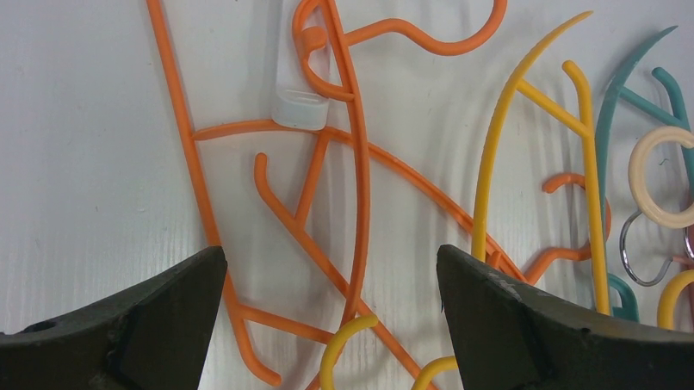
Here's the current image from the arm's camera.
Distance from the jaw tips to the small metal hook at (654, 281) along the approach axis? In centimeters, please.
4.0cm in the pointing direction.
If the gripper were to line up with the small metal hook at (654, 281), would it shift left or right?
I'd say right.
